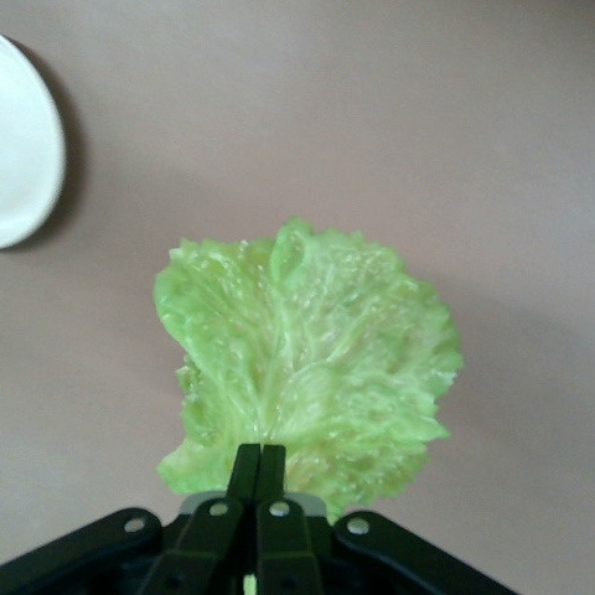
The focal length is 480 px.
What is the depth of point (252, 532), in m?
0.126
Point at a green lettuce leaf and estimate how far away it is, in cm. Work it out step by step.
Pixel: (324, 352)
Endpoints: (184, 347), (446, 389)
Apparent span = sqrt((446 - 184)^2 + (389 - 347)^2) = 265 px
Real span: about 9.9 cm
Depth = focal length * real span / apparent span = 480 * 9.9 / 265 = 17.9 cm
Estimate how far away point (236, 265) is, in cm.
19.3
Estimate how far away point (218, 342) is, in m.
0.181
